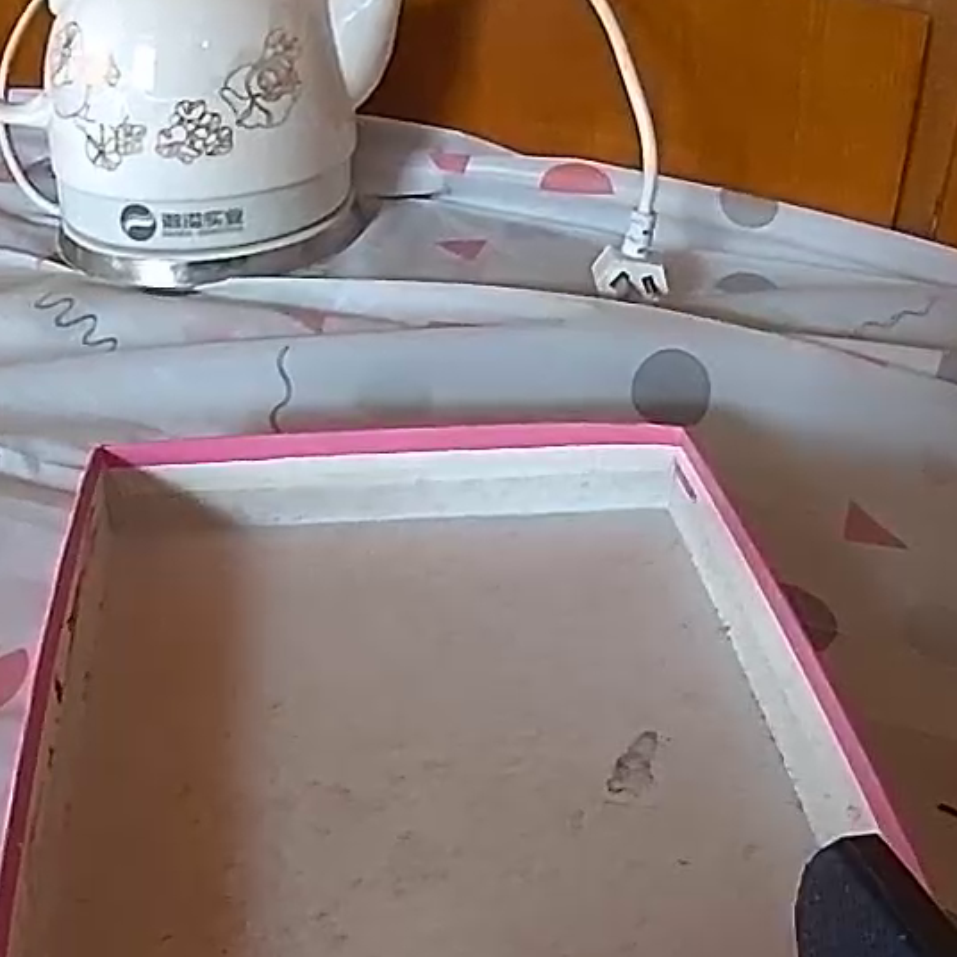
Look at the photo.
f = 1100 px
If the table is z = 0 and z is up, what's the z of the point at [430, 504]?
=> Its height is 0.0 cm.
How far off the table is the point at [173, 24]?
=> Its height is 11.6 cm.
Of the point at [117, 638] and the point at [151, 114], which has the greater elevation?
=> The point at [151, 114] is higher.
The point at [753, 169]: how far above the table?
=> It's 3.4 cm up.
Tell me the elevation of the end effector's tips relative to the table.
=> The tips are 10.4 cm up.
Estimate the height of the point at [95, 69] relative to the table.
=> Its height is 9.7 cm.
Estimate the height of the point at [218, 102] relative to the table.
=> It's 8.2 cm up.
